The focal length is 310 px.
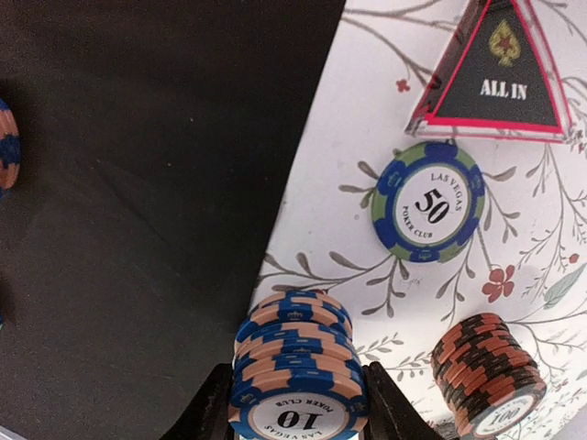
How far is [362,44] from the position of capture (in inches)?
2.90

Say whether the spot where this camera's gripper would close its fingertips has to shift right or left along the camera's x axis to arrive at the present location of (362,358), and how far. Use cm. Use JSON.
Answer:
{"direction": "right", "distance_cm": 2.6}

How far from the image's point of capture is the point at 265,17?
0.070 metres

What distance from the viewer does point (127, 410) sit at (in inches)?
5.03

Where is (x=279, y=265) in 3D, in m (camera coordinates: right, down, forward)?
(-0.005, 0.015, 0.097)

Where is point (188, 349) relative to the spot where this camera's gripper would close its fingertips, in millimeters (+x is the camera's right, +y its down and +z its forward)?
(-43, -1, 16)

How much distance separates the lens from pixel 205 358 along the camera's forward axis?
0.367 feet

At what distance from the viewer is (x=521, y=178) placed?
0.090 metres

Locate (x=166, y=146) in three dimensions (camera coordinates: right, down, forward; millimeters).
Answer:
(-36, -20, 81)

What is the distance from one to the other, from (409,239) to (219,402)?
0.239 ft

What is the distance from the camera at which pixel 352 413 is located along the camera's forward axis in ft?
0.237

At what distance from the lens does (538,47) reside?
0.069 meters

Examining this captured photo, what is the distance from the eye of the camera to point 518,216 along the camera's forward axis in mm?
96

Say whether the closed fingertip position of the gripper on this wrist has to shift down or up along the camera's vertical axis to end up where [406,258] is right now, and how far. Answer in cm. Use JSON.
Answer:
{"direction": "up", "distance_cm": 3.9}

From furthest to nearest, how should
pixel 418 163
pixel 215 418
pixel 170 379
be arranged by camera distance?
1. pixel 170 379
2. pixel 418 163
3. pixel 215 418

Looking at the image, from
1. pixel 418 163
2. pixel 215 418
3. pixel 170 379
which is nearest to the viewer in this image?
pixel 215 418

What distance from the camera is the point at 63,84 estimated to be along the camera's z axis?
0.233 feet

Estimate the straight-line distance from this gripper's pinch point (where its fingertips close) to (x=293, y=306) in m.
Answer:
0.025

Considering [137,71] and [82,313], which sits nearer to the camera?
[137,71]

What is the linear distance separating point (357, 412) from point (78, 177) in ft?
0.354

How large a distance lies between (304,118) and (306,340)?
0.059 meters

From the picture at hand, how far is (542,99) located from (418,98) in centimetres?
4.7

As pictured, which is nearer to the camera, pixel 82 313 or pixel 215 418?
pixel 215 418

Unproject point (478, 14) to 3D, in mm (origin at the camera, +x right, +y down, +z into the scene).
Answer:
(54, -60, 68)

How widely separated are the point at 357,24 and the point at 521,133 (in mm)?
62

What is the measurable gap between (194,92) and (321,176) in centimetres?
4.2
